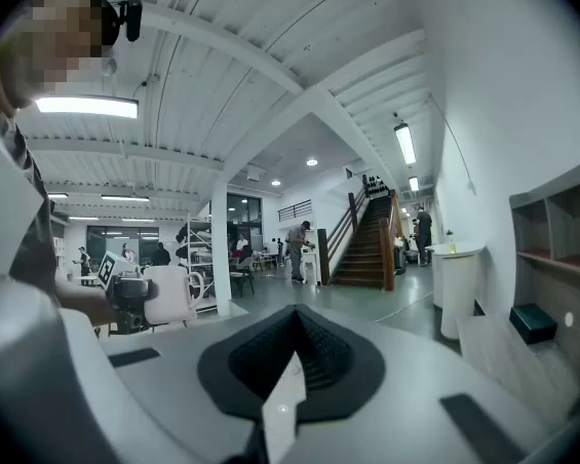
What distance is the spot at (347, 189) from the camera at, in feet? 16.5 feet
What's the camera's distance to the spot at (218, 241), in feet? 9.3 feet
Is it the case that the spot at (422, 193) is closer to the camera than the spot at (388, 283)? No
